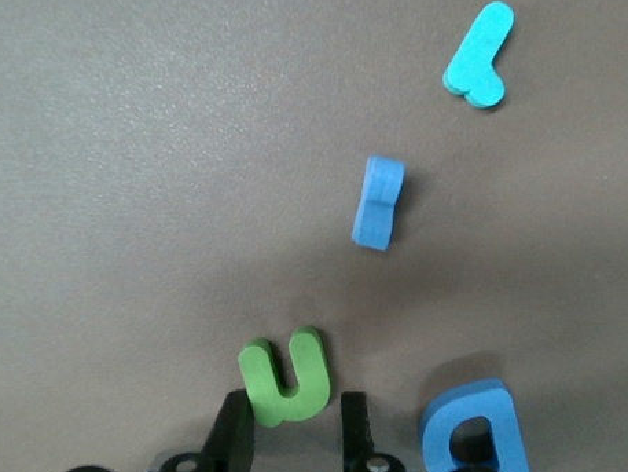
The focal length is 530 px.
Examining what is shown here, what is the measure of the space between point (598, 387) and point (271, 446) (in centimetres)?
9.8

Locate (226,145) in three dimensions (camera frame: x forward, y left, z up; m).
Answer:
(0.152, 0.025, 0.026)

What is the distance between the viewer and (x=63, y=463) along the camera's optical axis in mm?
164

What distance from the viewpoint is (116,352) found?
0.159 meters

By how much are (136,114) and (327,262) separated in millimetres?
69

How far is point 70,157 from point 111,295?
0.136ft

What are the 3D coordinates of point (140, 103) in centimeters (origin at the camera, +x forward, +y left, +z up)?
(15.2, 4.9, 3.8)

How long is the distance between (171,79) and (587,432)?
0.160 metres

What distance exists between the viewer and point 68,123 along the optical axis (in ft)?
0.503

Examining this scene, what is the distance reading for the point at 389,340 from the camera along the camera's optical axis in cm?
15.6

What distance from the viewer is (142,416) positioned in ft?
0.529

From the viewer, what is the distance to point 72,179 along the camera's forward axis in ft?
0.508

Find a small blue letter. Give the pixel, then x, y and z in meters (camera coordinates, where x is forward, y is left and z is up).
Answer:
(378,202), at (0.133, -0.016, 0.008)

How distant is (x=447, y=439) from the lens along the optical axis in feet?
0.492

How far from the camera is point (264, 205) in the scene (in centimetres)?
15.3
